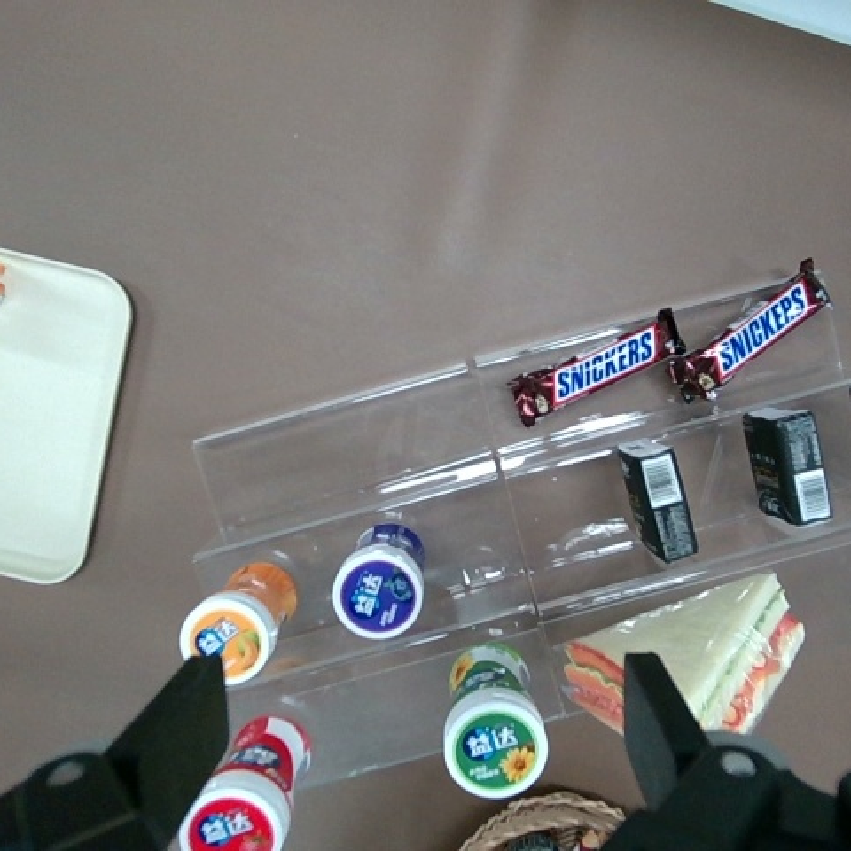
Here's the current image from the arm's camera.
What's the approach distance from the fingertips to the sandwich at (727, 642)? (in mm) 215
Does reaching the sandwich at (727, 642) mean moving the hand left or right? right
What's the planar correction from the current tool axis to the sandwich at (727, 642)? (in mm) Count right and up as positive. [150, -96]
